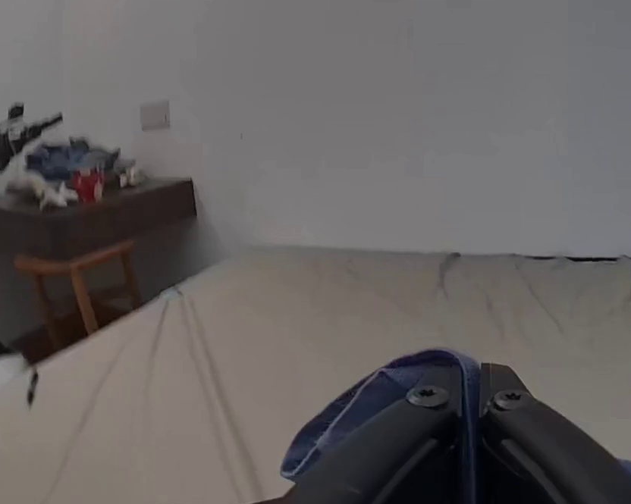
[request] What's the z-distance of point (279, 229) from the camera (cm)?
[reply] Maybe 148.9 cm.
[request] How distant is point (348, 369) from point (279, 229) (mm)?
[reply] Estimated: 809 mm.
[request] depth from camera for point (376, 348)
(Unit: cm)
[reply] I'd estimate 80.3 cm.
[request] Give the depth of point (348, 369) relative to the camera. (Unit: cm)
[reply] It's roughly 75.0 cm from the lens.
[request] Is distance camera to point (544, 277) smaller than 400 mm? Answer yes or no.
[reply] No.
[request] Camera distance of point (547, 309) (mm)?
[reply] Depth: 823 mm.
